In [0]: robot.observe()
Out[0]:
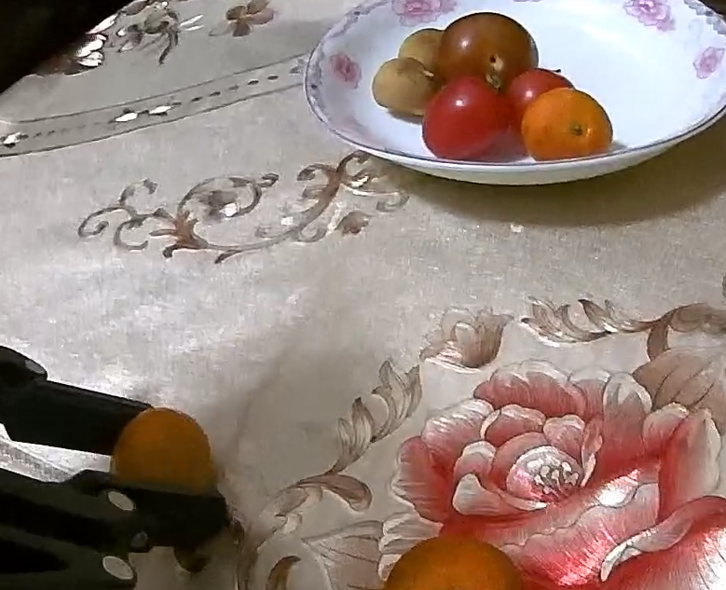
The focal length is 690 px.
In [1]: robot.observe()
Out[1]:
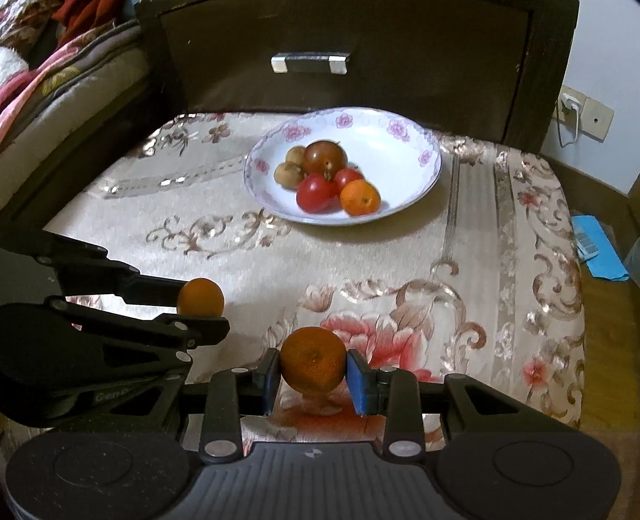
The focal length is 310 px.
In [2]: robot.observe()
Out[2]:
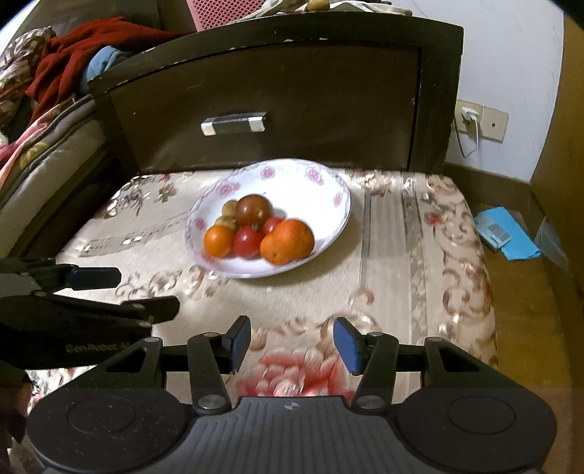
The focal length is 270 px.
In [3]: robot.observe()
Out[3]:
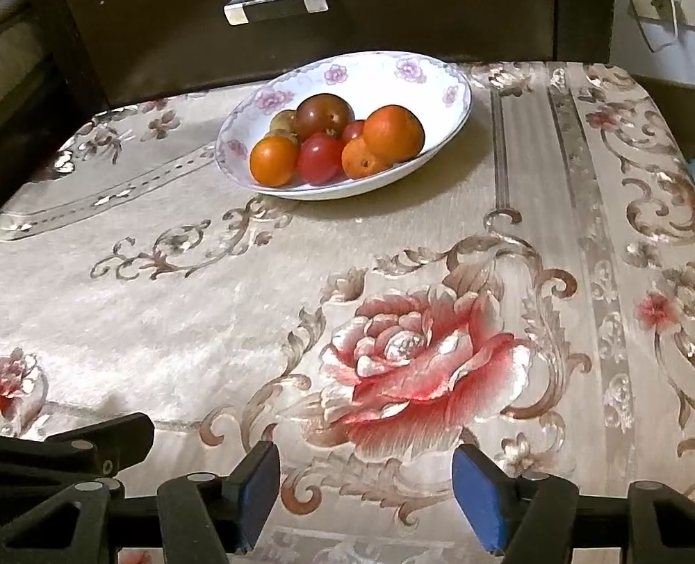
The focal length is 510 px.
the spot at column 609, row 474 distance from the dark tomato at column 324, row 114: 10.8 in
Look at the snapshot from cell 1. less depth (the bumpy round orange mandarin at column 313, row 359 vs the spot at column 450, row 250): The bumpy round orange mandarin at column 313, row 359
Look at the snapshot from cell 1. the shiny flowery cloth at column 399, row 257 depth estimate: 9.4 in
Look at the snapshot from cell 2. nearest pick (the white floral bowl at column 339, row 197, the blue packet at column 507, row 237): The white floral bowl
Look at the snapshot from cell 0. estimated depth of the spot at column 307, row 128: 12.5 in
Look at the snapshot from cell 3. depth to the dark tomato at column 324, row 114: 13.2 in
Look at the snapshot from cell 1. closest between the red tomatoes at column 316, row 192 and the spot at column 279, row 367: The spot at column 279, row 367
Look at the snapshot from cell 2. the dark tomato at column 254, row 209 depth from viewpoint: 10.7 in
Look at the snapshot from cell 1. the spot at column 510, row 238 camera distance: 9.2 in
